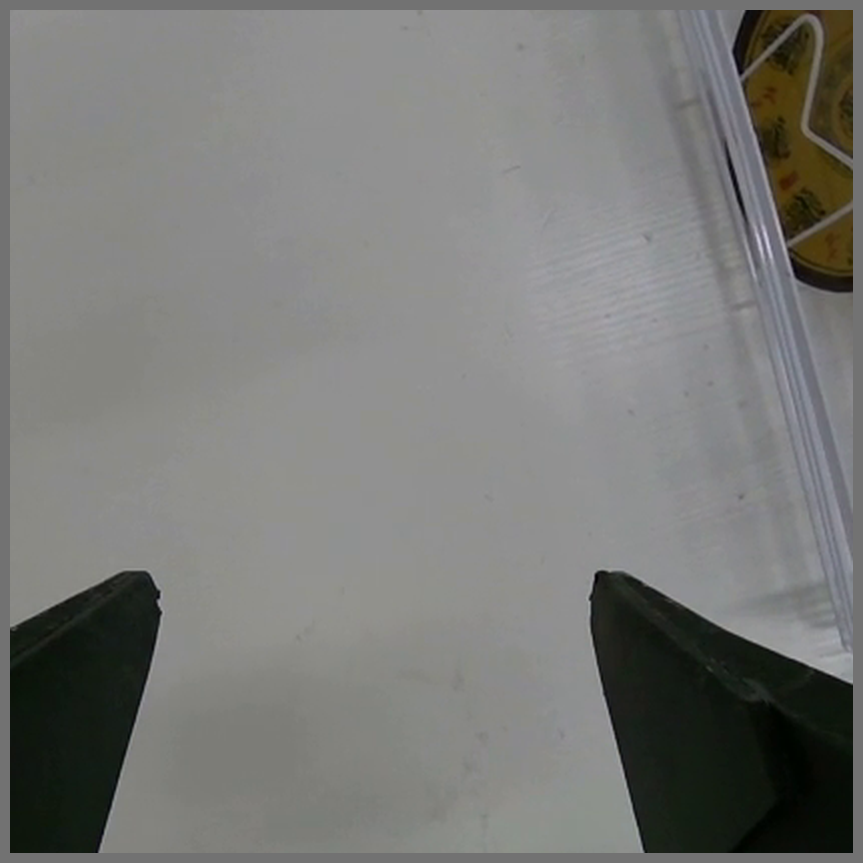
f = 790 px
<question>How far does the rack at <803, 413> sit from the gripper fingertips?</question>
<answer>about 34.5cm</answer>
